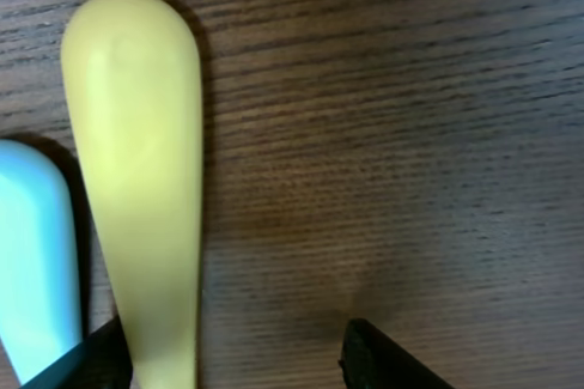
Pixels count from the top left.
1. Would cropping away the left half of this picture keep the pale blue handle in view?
no
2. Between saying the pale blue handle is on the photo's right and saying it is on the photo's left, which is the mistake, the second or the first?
the first
